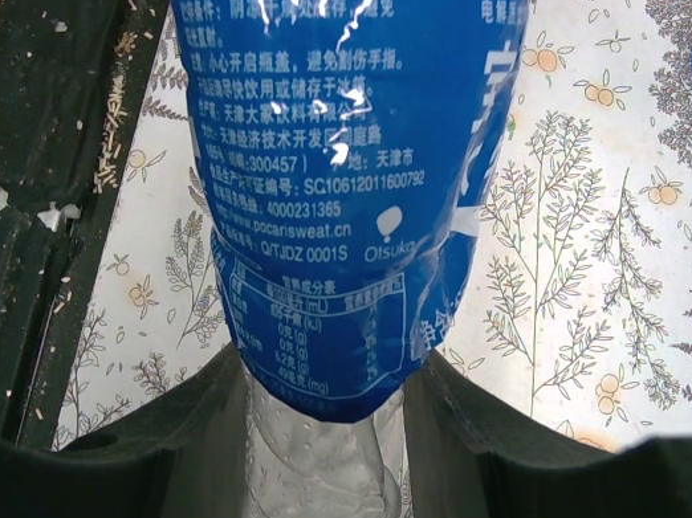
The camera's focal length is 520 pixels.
From the viewpoint of this photo, the spot at pixel (231,502) is 0.105 m away.
Straight-line distance, the spot at pixel (231,502) to the spot at pixel (203,392): 0.027 m.
Of the spot at pixel (28,105) and the spot at pixel (615,94), the shallower in depth is the spot at pixel (28,105).
